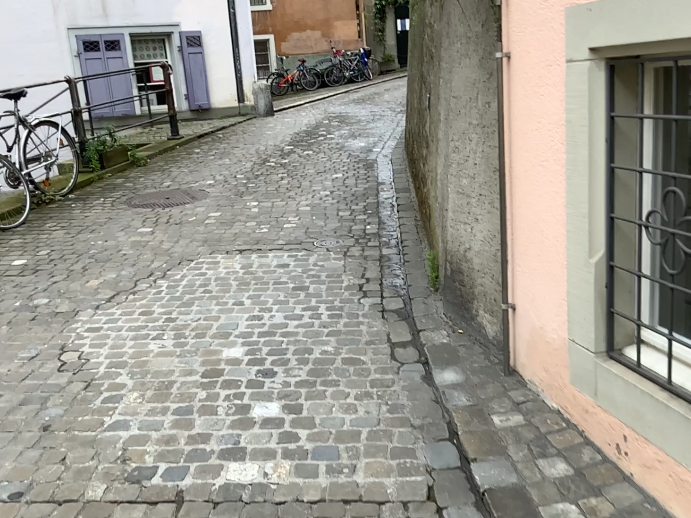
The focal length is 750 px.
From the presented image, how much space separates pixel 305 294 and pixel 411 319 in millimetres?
714

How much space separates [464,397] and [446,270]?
1362 millimetres

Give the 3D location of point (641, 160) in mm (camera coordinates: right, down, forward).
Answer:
(871, -290, 2240)

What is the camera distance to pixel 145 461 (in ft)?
8.54

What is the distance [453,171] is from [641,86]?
5.14ft

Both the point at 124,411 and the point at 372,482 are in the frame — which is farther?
the point at 124,411

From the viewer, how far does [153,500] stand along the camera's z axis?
2385 mm

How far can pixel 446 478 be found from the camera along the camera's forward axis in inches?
95.8

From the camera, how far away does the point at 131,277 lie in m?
4.60

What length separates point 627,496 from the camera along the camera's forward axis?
221cm

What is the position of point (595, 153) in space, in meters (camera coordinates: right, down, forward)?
(0.74, -0.31, 2.24)

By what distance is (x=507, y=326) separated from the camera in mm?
3100

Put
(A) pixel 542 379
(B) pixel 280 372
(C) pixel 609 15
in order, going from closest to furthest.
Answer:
(C) pixel 609 15 < (A) pixel 542 379 < (B) pixel 280 372

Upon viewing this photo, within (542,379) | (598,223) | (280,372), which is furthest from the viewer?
(280,372)

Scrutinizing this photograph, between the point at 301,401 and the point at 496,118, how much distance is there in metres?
1.42

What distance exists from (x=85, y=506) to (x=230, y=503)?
460 millimetres

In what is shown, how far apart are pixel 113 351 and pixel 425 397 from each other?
4.96 feet

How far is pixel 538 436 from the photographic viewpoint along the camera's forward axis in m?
2.57

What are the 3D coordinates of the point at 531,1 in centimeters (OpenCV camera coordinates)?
(62, -85, 251)

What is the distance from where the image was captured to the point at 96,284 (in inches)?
178

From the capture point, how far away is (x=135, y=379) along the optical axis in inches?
126

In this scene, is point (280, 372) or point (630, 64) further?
point (280, 372)
